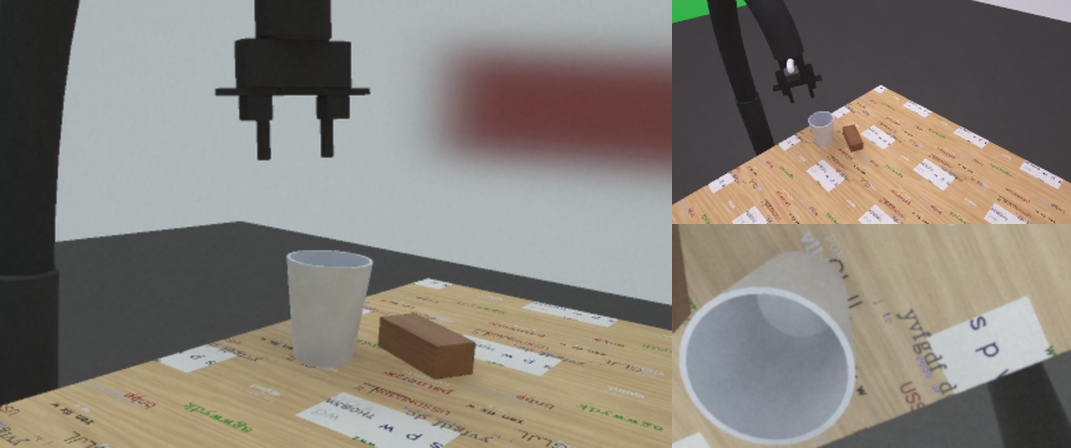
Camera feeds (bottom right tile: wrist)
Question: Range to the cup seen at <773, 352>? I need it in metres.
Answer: It's 0.333m away.

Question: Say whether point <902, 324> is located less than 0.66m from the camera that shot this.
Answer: yes

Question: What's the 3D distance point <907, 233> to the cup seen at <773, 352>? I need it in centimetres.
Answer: It's about 9.9cm.

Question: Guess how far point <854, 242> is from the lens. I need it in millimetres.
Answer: About 330mm from the camera.

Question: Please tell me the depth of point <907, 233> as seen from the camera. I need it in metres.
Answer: Somewhere near 0.327m.

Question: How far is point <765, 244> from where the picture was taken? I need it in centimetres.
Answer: Looks like 33.4cm.

